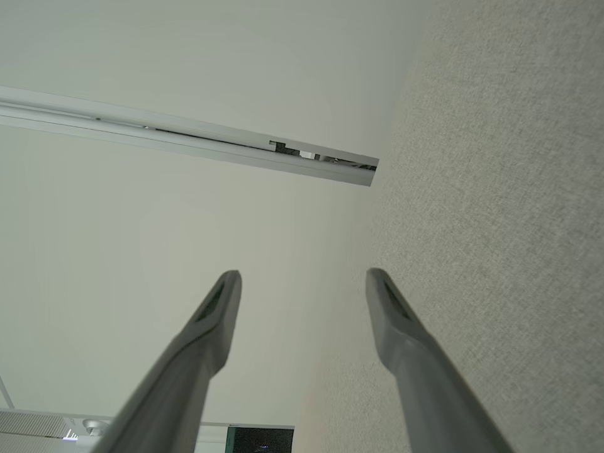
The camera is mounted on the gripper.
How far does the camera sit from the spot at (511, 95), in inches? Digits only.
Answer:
7.3
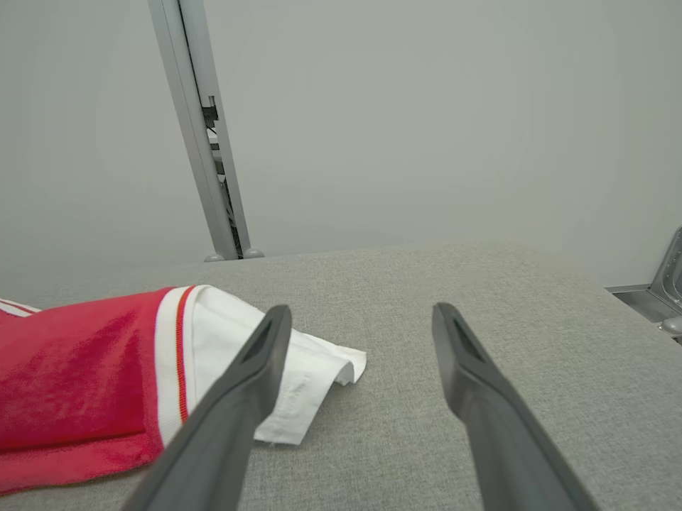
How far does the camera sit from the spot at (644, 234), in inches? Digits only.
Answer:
29.9
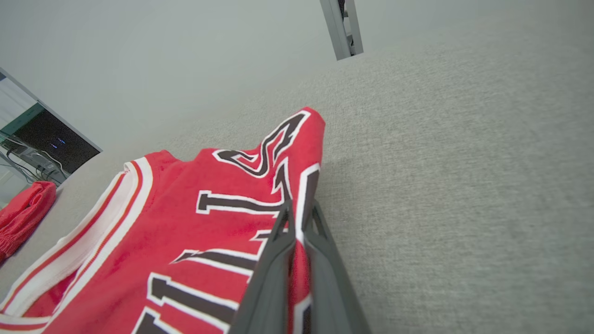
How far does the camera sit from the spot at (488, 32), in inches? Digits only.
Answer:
8.1
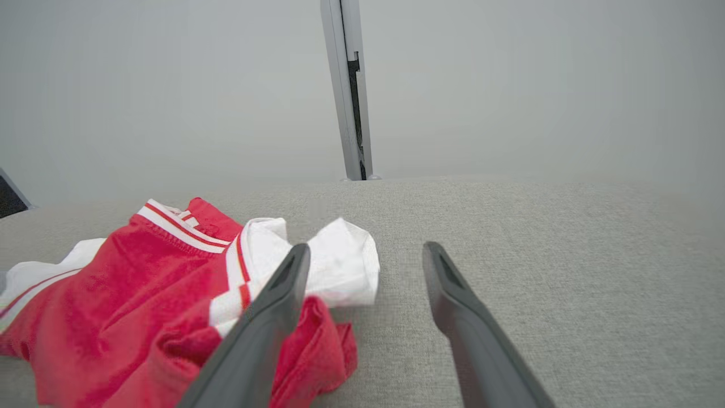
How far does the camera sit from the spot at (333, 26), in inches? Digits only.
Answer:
20.6
